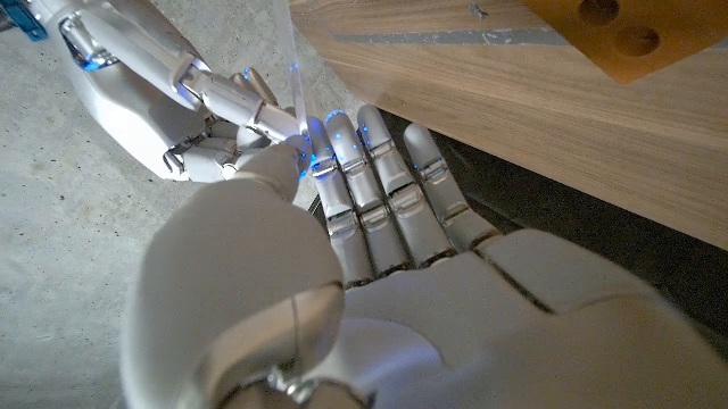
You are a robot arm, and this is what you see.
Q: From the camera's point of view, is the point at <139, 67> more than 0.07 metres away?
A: Yes.
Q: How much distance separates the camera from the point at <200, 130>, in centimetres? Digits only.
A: 19.8
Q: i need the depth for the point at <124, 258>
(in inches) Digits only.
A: 31.0
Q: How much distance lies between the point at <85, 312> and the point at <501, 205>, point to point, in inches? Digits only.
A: 47.6
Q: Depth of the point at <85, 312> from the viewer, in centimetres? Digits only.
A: 80.0
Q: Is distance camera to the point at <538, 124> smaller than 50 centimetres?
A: Yes.
